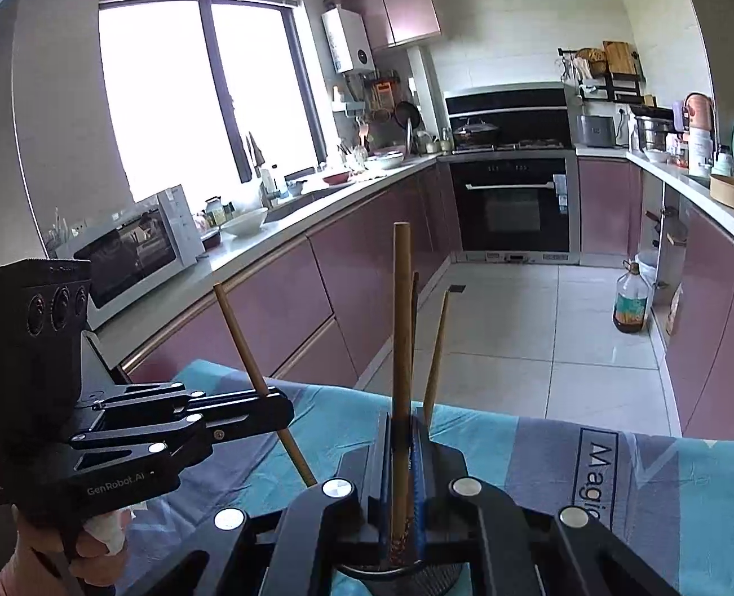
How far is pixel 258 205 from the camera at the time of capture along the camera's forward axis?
4.916ft

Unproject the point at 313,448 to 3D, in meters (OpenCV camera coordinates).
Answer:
(-0.059, 0.156, 0.336)

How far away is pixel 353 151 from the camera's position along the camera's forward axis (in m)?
2.100

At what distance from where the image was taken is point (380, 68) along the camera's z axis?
2350mm

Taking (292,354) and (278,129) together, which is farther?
(278,129)

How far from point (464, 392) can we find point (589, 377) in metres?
0.536

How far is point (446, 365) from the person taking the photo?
1.502 metres

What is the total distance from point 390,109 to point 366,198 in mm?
1411

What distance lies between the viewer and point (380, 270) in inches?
61.99

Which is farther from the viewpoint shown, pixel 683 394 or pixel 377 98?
pixel 377 98

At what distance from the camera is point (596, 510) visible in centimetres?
18.7

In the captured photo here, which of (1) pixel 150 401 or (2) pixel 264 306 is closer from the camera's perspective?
(1) pixel 150 401

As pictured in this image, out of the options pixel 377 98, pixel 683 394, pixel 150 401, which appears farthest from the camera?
pixel 377 98

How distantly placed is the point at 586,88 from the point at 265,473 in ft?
8.930

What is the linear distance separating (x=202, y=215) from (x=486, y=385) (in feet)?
4.600

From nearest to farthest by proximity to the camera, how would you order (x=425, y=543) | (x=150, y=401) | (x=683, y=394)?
(x=425, y=543), (x=150, y=401), (x=683, y=394)

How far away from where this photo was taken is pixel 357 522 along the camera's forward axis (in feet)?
0.214

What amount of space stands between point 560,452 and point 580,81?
2.592 metres

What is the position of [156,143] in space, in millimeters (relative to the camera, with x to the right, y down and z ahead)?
(-938, -703, 1217)

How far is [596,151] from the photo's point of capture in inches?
61.77

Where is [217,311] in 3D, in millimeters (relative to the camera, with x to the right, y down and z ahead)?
(-378, 27, 817)

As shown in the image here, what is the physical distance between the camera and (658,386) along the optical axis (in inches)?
38.64

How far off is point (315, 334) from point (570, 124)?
85.15 inches
